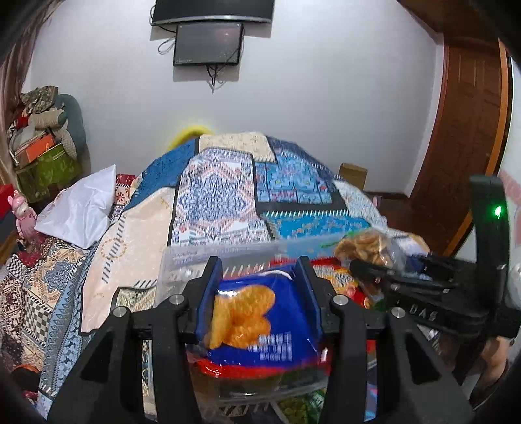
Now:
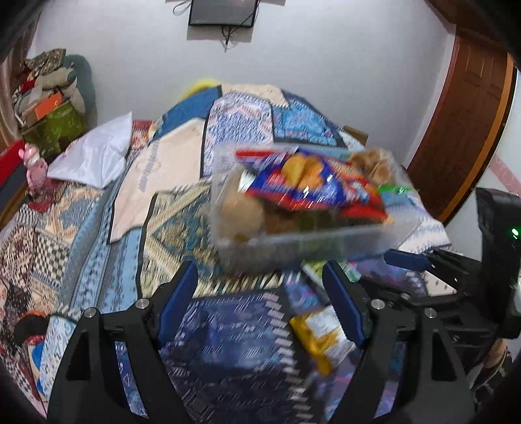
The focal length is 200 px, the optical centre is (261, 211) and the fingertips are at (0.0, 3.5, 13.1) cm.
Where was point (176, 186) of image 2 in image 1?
[139, 281]
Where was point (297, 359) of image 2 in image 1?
out of view
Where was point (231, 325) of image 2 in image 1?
out of view
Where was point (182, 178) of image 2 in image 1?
[146, 268]
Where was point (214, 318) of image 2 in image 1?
out of view
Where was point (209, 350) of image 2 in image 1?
out of view
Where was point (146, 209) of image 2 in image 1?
[108, 308]
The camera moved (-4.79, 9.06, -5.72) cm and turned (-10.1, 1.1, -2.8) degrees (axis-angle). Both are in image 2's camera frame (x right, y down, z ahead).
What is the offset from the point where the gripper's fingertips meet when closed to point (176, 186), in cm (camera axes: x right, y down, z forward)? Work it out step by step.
Match in image 1: (139, 281)
Lens distortion: too large to triangulate
Depth ≈ 31.0 cm
Right of the camera ≈ -14.0 cm
Down from the camera ≈ -4.1 cm
From the fingertips = (right, down, depth) - fingertips = (-14.0, -4.1, 31.0) - (0.0, 3.5, 13.1) = (-14.0, -7.6, 17.9) cm
Between the fingers? no
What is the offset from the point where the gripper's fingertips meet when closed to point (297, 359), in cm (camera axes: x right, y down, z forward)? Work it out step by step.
Match in image 1: out of view, so can't triangulate
Depth ≈ 14.3 cm
Right of the camera ≈ 3.3 cm
Down from the camera ≈ 13.5 cm
From the fingertips = (right, down, depth) - fingertips = (3.3, 13.5, 14.3) - (0.0, 3.5, 13.1) = (3.3, 10.0, 1.2) cm
Between the fingers? no
